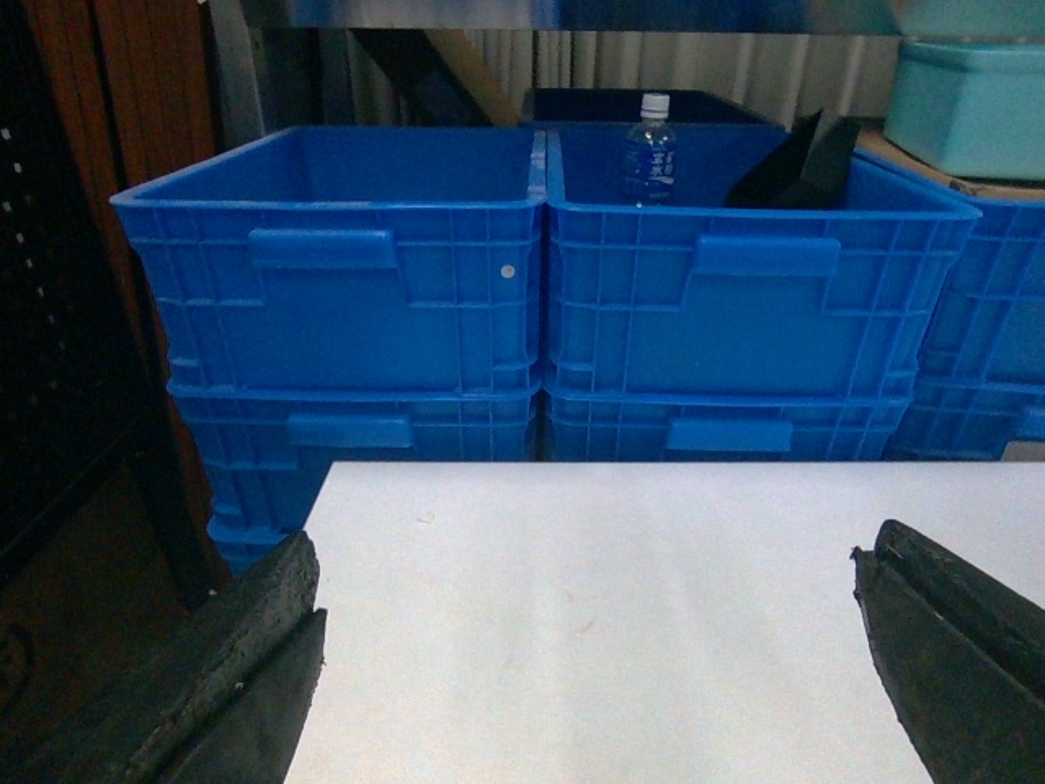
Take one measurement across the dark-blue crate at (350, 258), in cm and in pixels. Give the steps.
Physical span ≈ 29.2 cm
Endpoints: (142, 255), (538, 261)
Span in pixels = √((538 - 142)² + (261 - 255)²) = 396 px
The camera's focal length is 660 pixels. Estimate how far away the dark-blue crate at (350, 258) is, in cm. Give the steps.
Distance = focal length × physical span / span in pixels = 660 × 29.2 / 396 = 48.7 cm
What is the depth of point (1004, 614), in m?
0.080
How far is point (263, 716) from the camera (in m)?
0.086
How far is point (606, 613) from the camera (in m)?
0.417
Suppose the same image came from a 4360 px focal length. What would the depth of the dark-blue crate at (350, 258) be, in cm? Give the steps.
Distance = focal length × physical span / span in pixels = 4360 × 29.2 / 396 = 321.5 cm
